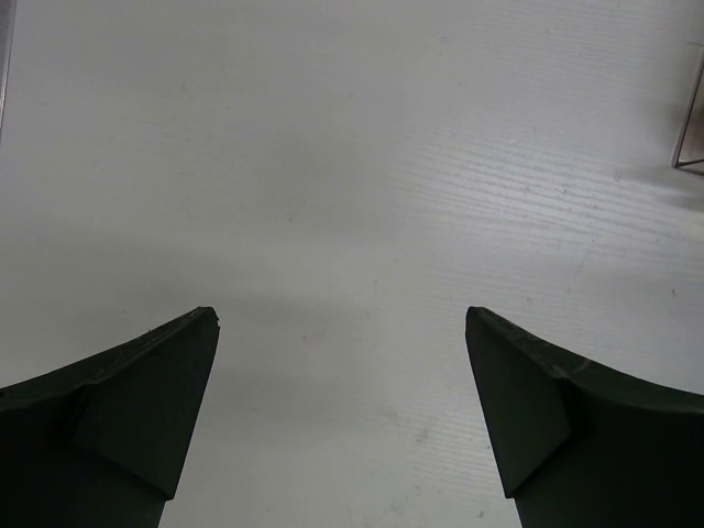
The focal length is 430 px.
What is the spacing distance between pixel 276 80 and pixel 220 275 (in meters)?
0.12

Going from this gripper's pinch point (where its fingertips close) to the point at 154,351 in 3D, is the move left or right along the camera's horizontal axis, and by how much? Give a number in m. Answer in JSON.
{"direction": "left", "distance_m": 0.044}

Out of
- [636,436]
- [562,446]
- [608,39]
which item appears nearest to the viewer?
[636,436]

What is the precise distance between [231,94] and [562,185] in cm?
20.4

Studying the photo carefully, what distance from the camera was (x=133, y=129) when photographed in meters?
0.25

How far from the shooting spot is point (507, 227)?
259 millimetres

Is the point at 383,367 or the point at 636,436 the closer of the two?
the point at 636,436

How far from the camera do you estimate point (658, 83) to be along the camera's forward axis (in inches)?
9.95

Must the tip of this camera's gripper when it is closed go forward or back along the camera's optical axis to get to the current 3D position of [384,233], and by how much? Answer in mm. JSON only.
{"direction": "forward", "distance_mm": 109}

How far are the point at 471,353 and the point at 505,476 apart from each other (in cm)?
4.3

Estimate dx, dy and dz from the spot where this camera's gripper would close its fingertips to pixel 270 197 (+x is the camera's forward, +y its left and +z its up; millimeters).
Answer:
(107, 45, 59)

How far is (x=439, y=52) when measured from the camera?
251mm

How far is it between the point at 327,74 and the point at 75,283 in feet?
0.65

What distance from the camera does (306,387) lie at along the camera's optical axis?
266 mm

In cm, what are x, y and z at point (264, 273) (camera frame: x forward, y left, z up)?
(26.0, 5.5, -0.2)

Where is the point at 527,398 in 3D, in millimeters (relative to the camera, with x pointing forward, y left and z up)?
(99, -40, -30)

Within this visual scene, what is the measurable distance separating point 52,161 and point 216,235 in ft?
0.35

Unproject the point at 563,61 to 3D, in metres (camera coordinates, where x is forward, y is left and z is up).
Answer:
(0.252, -0.123, 0.123)

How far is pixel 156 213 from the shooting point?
25.7 centimetres

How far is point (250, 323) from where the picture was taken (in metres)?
0.26

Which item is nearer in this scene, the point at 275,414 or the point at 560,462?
the point at 560,462

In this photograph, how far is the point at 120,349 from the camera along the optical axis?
104mm

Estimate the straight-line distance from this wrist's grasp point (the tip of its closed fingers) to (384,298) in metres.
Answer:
0.12

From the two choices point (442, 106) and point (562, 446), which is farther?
point (442, 106)

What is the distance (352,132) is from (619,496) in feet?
0.74

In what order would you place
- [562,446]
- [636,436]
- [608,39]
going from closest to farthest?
[636,436], [562,446], [608,39]

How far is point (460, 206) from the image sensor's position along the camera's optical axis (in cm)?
25.8
